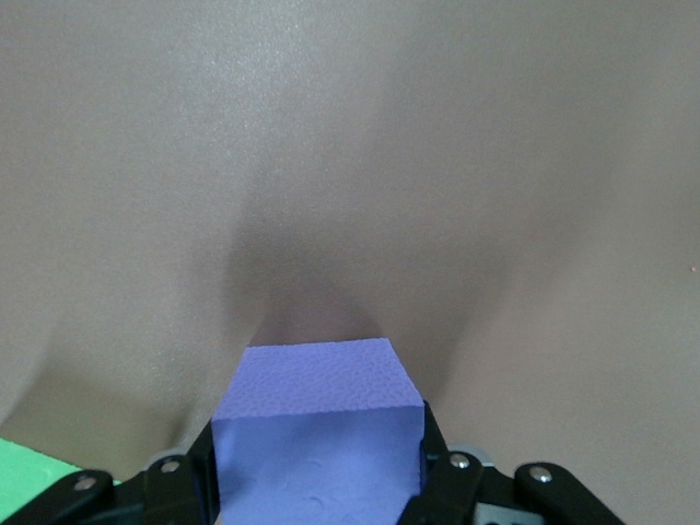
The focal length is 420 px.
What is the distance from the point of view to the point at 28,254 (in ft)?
0.521

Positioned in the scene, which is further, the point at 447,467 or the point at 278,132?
the point at 278,132

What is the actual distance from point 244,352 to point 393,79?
12.4 centimetres

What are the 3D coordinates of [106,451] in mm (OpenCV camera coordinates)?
(-101, 77, 173)

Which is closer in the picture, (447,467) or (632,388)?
(447,467)

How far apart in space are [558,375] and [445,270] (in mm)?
74

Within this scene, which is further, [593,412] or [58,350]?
[593,412]

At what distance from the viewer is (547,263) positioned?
0.599 feet

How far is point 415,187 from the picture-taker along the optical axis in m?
0.172

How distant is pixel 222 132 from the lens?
0.527 feet

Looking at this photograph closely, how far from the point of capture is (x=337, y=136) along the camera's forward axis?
0.165 metres

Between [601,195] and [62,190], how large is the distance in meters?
0.217

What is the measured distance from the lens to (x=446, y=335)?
0.182 meters

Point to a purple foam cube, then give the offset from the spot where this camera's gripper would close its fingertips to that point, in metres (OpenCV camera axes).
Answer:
(316,444), offset (0.001, -0.011, -0.049)

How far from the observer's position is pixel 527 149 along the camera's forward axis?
174mm

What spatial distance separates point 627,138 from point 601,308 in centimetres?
7.5

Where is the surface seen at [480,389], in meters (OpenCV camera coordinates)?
(0.057, 0.056, 0.188)

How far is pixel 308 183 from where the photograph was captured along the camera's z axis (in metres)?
0.167
